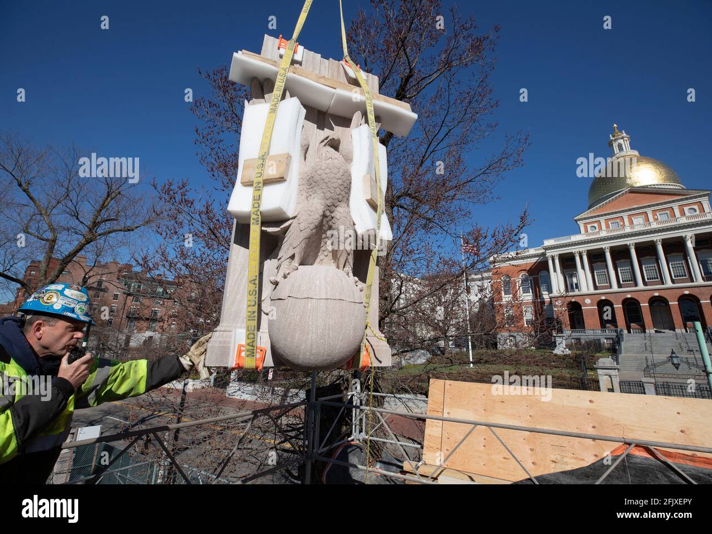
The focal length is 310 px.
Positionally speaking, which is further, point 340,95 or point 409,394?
point 409,394

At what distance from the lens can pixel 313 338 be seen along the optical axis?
1.98m

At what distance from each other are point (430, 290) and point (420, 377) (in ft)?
6.98

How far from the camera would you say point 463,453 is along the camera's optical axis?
5.30 m

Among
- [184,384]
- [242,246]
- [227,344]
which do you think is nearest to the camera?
[227,344]

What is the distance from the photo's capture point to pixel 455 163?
7.65 m

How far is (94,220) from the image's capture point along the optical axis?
1165 cm

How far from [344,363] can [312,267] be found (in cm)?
74

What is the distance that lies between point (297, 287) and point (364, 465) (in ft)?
13.9

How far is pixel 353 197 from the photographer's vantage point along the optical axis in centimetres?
271

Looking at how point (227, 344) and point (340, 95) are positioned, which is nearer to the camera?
point (227, 344)

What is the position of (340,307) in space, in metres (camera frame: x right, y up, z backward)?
(-0.10, -0.27, -2.05)

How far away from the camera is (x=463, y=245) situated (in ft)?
22.9

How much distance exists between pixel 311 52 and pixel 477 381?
1014 centimetres

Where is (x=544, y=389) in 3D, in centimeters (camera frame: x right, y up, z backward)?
(317, -205, -522)

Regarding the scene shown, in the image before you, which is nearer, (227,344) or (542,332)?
(227,344)

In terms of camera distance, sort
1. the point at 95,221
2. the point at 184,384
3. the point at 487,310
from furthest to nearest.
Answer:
the point at 95,221, the point at 487,310, the point at 184,384

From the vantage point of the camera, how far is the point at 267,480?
24.5 ft

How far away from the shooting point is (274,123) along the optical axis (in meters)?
2.58

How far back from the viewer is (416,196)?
724cm

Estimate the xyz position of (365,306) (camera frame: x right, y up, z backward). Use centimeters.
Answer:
(7, -31, -242)

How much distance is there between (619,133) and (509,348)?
5143cm

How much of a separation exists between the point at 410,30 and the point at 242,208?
276 inches
